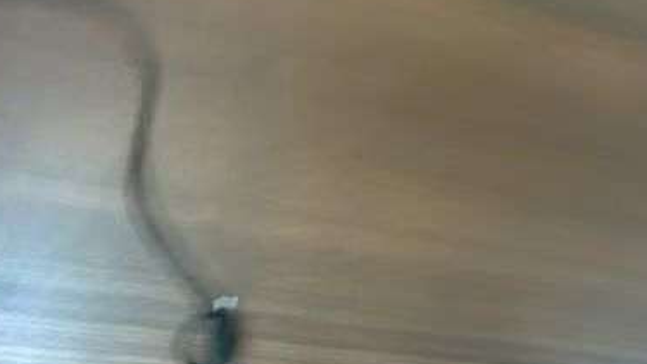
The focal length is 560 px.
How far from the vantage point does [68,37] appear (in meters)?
0.318

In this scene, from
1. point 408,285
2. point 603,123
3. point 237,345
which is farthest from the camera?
point 603,123

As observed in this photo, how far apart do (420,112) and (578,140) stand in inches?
4.14

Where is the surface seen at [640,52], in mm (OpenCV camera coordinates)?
(215, -88, 372)

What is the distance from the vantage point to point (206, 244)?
297 mm

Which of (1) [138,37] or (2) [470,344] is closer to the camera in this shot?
(2) [470,344]

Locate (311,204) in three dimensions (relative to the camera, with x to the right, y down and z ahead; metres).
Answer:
(-0.006, 0.013, 0.311)

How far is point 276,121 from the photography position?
1.054 ft

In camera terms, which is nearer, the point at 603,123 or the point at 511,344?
the point at 511,344

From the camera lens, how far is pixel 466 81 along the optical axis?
13.62 inches

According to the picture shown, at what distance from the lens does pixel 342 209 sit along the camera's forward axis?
1.024ft

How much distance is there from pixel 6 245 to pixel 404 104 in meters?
0.225

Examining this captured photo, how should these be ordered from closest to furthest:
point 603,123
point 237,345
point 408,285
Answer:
point 237,345
point 408,285
point 603,123

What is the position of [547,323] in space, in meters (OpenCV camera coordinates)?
(0.130, 0.082, 0.310)

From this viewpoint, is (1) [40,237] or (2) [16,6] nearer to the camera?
(1) [40,237]

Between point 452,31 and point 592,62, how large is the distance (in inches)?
3.84

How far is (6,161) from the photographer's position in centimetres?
29.5

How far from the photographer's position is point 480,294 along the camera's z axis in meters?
0.309

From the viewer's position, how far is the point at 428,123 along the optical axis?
0.334 m

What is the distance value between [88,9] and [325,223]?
0.573 feet

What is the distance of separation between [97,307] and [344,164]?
0.488 ft

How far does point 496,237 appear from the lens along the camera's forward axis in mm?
320

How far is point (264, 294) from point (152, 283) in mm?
57
